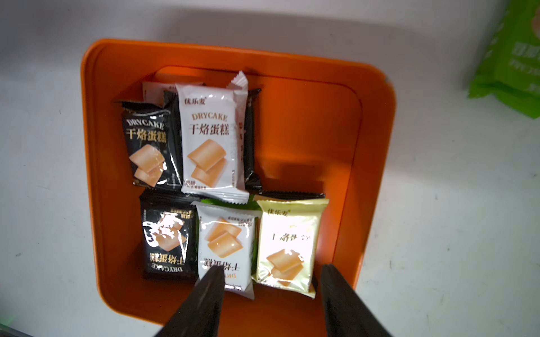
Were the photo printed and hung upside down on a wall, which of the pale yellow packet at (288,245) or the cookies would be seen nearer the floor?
The cookies.
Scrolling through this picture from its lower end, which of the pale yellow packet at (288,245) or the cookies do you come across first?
The pale yellow packet.
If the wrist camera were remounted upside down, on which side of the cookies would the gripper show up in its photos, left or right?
Left.
